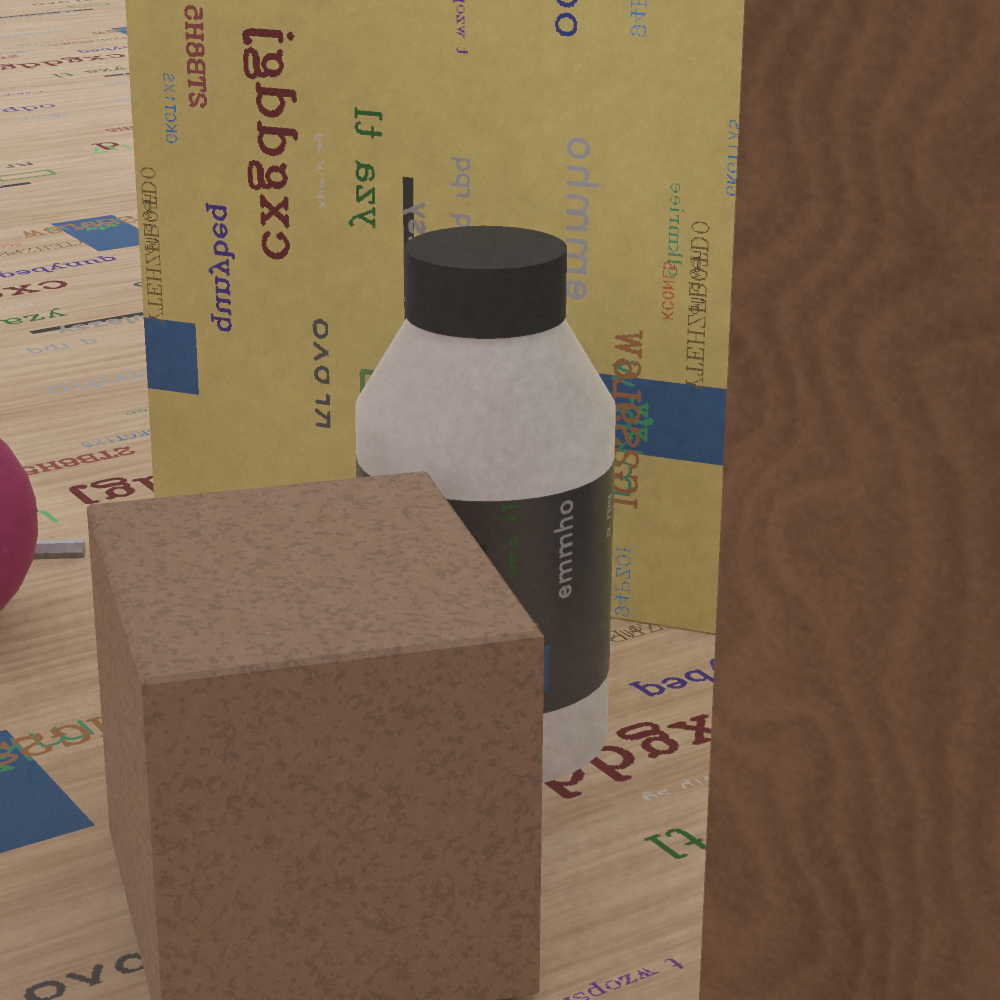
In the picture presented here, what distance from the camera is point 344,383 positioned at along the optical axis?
49.5 cm

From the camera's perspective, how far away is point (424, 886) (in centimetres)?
34.4

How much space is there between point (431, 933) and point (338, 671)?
0.163ft

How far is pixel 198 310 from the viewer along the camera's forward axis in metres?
0.50

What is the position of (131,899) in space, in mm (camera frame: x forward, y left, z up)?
(373, 62, -68)

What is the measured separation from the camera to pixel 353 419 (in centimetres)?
49.7

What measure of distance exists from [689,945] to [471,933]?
43mm

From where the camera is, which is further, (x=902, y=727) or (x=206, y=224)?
(x=206, y=224)

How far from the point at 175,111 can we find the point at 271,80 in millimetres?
25

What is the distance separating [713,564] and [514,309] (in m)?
0.10

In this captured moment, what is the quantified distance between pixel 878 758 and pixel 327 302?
25.7 cm

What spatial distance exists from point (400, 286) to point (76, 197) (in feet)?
1.29

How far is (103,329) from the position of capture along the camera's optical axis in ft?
2.26

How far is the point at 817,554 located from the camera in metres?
0.25

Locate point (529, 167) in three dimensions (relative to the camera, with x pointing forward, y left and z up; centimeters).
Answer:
(46.1, -0.6, 7.0)

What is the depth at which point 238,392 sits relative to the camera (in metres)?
0.51

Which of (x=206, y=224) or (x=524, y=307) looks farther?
(x=206, y=224)

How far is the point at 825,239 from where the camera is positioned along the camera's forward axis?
23.9 cm

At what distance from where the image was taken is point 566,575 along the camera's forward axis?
410mm

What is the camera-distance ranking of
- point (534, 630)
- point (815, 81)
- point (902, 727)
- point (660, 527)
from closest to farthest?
point (815, 81)
point (902, 727)
point (534, 630)
point (660, 527)

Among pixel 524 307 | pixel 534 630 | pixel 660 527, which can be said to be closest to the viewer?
pixel 534 630

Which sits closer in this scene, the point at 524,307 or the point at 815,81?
the point at 815,81

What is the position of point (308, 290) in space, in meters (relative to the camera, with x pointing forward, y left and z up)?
(0.490, 0.043, 0.047)
